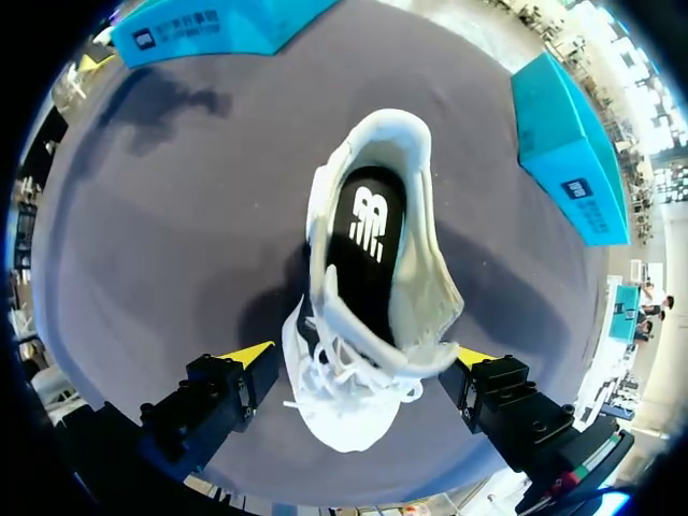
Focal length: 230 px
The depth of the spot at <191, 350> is 178 mm.
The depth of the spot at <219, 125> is 182 mm.
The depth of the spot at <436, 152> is 241 mm.
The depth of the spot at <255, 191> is 195 mm.
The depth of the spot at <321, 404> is 161 mm.
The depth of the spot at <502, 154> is 270 mm.
